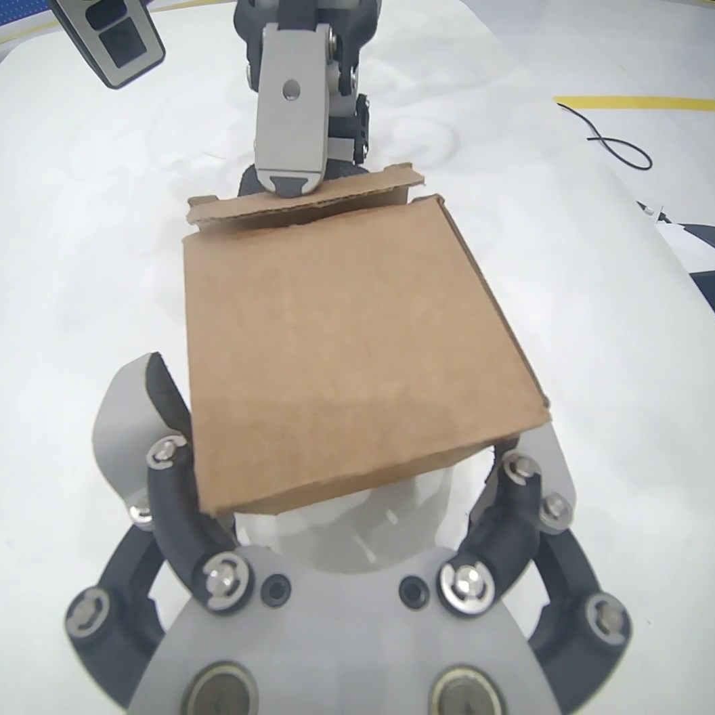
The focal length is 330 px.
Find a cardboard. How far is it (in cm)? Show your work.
Pixel: (356, 353)
Edge pixels: (188, 363), (500, 313)
Apparent size = √((500 - 188)² + (363 - 313)²) = 316 px
Actual size ≈ 8.3 cm
Distance from the camera = focal length × actual size / apparent size = 330 × 8.3 / 316 = 8.7 cm
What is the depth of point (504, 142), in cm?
25.1
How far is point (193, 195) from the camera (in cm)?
22.1
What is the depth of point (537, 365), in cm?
16.7
